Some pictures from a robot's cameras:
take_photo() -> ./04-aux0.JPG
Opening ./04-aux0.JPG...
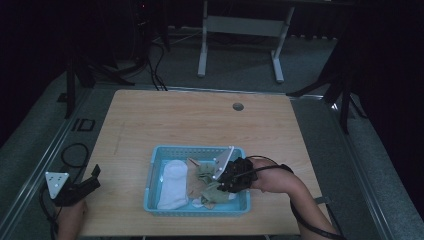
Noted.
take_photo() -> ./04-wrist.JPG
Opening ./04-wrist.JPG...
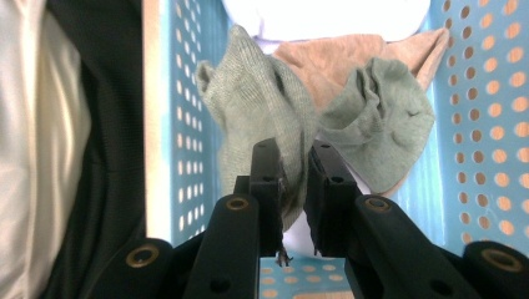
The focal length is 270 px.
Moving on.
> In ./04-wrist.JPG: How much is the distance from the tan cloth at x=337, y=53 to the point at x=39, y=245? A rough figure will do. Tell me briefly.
About 11 inches, straight-line.
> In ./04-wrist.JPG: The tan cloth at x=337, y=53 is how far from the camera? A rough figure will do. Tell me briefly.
Estimated at 8 inches.
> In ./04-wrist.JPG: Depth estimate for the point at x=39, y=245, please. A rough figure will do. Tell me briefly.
Maybe 8 inches.
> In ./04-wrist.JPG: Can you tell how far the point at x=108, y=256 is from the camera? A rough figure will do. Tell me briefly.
Around 9 inches.
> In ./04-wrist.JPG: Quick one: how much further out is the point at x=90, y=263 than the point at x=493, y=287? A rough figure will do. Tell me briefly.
The point at x=90, y=263 is farther by 7 inches.
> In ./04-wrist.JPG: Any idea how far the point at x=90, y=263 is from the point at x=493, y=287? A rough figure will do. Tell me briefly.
11 inches or so.
